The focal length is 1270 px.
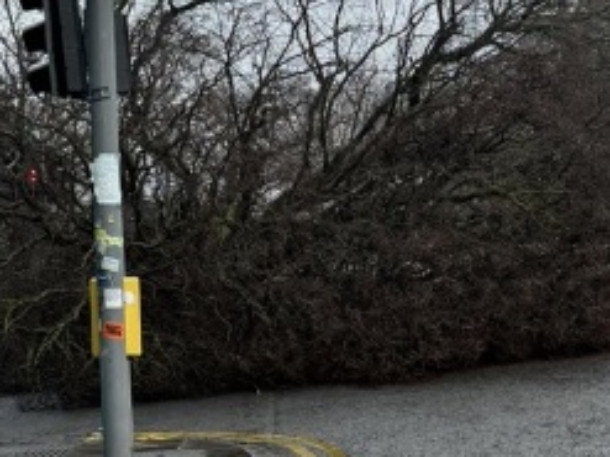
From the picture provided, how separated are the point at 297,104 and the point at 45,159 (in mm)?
3398

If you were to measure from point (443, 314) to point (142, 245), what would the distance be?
389cm

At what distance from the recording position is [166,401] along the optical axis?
16.6 m

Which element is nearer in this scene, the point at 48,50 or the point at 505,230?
the point at 48,50

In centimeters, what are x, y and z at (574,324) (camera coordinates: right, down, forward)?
(362, 129, 1706)

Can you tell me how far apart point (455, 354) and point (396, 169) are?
8.38 feet

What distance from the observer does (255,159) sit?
54.0ft

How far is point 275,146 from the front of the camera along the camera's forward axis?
1671cm

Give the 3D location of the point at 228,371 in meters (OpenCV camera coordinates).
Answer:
(-0.97, 1.83, 16.51)

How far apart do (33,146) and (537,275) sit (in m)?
6.70

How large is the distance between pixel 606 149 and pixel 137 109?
629cm

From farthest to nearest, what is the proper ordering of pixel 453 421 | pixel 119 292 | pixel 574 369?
pixel 574 369, pixel 453 421, pixel 119 292

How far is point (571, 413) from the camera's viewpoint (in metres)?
12.1

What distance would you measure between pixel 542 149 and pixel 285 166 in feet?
11.4

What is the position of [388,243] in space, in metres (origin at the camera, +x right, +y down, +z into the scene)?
(1.07, 0.19, 16.21)

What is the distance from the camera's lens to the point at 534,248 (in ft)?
55.0

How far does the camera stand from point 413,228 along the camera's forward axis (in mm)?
16496

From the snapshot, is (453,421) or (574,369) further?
(574,369)

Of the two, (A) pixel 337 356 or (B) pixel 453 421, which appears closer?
(B) pixel 453 421

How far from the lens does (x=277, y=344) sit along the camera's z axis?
16.2 metres

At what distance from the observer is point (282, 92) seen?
1691cm

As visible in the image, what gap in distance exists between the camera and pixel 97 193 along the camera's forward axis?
596 cm

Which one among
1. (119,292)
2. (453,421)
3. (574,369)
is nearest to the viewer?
(119,292)
